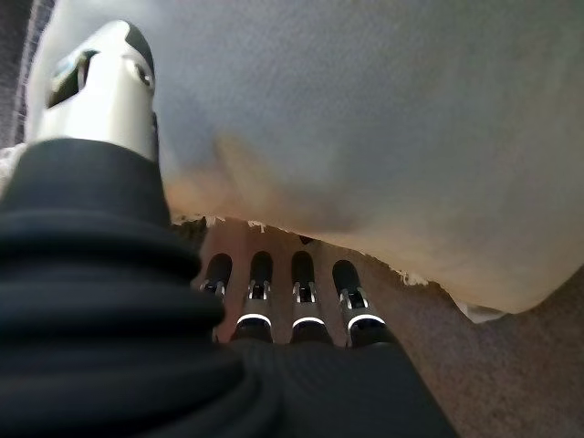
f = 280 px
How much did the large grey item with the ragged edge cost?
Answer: Can't tell from the photo.
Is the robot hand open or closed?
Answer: The hand looks open, with its thumb held apart from its four fingers.
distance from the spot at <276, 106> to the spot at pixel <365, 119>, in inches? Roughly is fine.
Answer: 2 in
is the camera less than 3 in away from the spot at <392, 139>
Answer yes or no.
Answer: no
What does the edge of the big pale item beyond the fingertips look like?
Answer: Ragged and frayed, with whitish bits.
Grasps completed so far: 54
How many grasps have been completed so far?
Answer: 54 grasps
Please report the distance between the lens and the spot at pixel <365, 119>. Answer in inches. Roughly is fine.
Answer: 7 in
